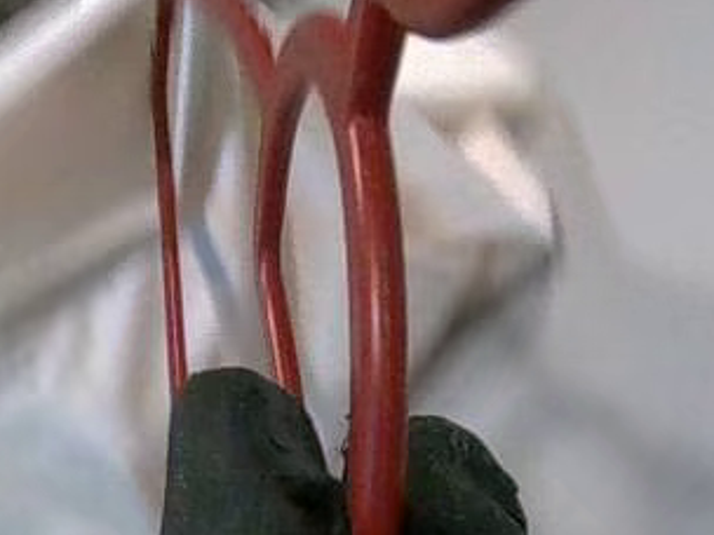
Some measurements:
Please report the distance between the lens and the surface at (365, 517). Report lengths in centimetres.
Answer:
~6.8 cm
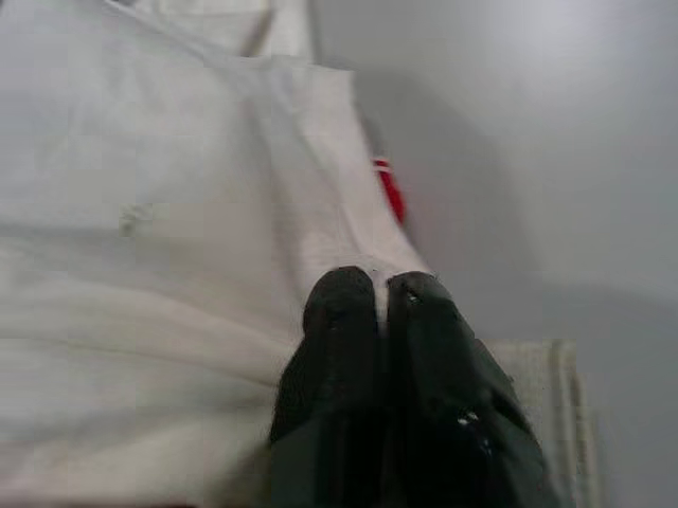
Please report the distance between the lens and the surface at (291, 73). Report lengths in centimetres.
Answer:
~15.2 cm
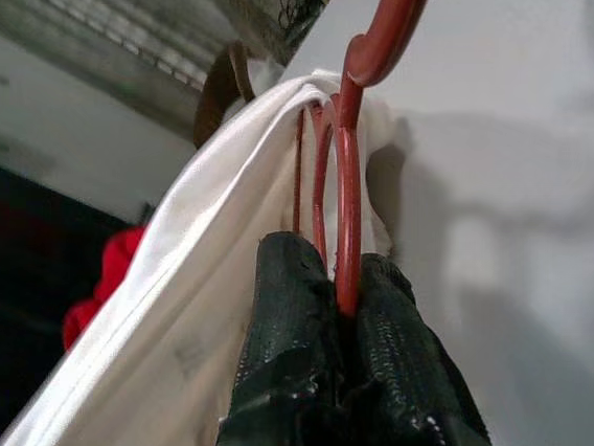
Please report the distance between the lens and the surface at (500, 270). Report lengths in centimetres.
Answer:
~15.4 cm
